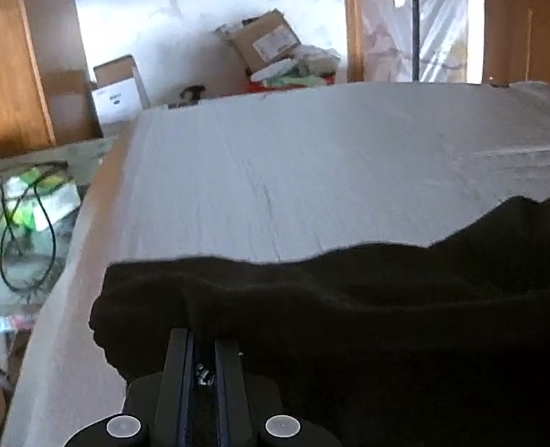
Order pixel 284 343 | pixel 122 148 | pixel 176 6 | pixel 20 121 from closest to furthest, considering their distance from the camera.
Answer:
1. pixel 284 343
2. pixel 122 148
3. pixel 20 121
4. pixel 176 6

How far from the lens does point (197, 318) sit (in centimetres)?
11.6

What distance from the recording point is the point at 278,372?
4.78 inches

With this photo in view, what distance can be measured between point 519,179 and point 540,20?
4.907 ft

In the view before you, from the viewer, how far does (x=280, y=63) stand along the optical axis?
4.274 feet

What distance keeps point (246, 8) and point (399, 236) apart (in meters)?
1.30

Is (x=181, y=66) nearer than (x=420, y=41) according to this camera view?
Yes

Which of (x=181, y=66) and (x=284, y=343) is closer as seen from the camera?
(x=284, y=343)

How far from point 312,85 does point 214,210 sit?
3.261 feet

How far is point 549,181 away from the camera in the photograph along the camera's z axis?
15.56 inches

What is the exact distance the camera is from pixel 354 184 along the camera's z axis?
1.316 feet

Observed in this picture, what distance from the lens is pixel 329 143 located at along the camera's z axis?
484mm

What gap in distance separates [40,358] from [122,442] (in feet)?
0.76

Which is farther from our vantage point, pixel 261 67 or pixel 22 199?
pixel 261 67

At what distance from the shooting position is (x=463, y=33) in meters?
1.85

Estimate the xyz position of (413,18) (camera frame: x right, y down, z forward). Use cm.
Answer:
(66.8, -92.8, 176.8)

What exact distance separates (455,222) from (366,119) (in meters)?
0.26

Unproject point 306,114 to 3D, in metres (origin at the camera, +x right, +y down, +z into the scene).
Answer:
(0.045, -0.149, 0.581)

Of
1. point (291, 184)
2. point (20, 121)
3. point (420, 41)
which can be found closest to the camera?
point (291, 184)

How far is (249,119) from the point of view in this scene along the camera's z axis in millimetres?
575

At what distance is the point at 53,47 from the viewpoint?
96.1 cm

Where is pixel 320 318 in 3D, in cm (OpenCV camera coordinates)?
(1.4, 2.8, 12.6)

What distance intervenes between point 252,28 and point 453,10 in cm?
112.8
